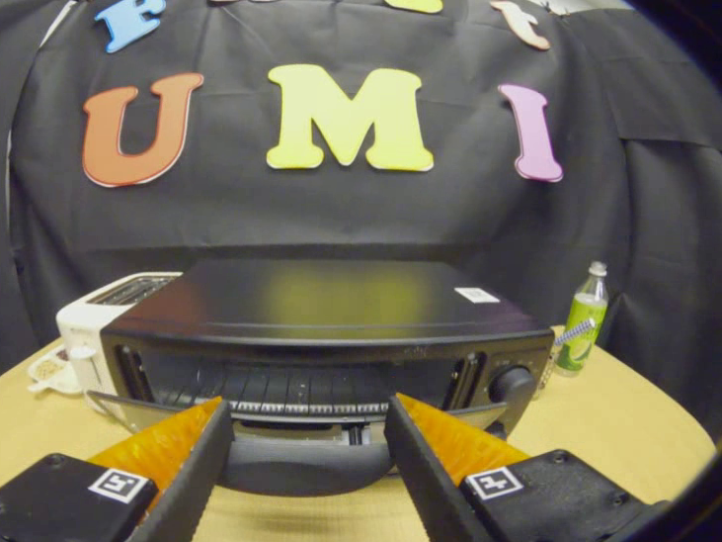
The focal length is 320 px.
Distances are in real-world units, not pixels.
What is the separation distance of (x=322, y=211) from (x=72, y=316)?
463 millimetres

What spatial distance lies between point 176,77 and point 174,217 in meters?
0.387

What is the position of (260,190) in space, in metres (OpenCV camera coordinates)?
(-0.184, -0.175, 0.557)

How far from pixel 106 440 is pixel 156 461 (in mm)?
279

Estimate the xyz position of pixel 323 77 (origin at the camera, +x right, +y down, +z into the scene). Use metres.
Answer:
(-0.060, -0.480, 0.562)

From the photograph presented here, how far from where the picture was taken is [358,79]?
578 millimetres

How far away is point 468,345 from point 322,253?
1.401 ft

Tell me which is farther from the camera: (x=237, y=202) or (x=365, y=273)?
(x=237, y=202)

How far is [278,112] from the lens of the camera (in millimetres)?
553

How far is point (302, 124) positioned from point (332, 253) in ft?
1.005

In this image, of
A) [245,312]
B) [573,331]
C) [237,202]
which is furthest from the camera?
[237,202]

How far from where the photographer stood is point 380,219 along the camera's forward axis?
1.985 ft

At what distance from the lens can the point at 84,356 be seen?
0.711ft

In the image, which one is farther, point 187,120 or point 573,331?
point 187,120

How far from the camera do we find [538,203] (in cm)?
66.7

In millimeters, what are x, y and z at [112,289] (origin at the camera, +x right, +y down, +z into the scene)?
(-314, 25, 313)

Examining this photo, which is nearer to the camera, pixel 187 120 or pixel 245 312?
pixel 245 312

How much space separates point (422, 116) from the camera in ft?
2.002

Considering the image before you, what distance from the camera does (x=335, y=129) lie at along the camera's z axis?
0.579 meters

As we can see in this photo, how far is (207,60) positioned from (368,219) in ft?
1.841

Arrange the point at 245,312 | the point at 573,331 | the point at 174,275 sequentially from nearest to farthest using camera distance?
the point at 245,312, the point at 573,331, the point at 174,275

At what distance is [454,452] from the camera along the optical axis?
0.091m

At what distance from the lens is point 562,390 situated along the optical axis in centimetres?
36.7
